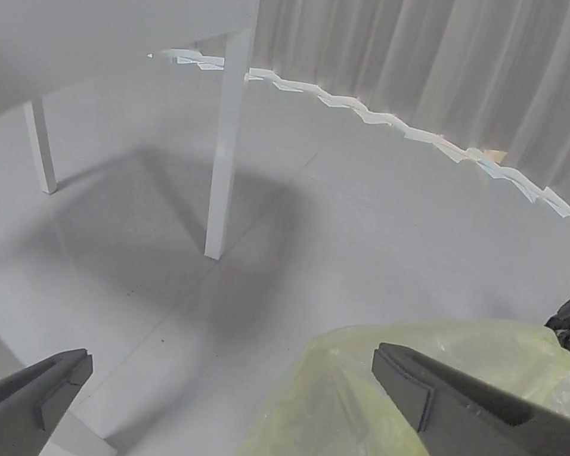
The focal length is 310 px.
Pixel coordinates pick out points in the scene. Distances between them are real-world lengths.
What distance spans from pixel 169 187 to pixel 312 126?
605 millimetres

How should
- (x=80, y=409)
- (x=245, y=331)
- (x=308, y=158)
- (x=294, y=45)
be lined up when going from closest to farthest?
(x=80, y=409) → (x=245, y=331) → (x=308, y=158) → (x=294, y=45)

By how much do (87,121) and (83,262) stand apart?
1.779 feet

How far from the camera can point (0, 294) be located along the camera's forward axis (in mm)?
330

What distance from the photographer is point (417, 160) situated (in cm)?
103.1

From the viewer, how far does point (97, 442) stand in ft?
0.66

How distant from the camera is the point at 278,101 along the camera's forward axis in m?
1.16

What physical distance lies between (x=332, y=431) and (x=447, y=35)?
4.173 ft

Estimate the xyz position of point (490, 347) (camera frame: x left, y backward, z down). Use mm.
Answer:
(-368, -494, 212)

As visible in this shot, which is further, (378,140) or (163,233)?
(378,140)

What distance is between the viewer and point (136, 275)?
0.44m

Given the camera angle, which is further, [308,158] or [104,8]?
[308,158]

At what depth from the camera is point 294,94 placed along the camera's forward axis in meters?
1.27

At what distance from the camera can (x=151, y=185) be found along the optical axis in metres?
0.60

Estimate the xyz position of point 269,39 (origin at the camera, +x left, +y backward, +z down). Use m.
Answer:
(0.043, -1.273, -0.863)

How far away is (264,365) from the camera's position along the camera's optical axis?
393 millimetres

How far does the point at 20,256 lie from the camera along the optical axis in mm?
384

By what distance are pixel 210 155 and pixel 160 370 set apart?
0.54 m

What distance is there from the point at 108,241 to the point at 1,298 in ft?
0.65

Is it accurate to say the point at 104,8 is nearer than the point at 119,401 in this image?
Yes

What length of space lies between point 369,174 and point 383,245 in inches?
11.39

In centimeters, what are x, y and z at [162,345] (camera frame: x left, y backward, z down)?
(15.5, -37.1, 15.7)

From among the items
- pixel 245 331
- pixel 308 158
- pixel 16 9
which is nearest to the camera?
pixel 16 9
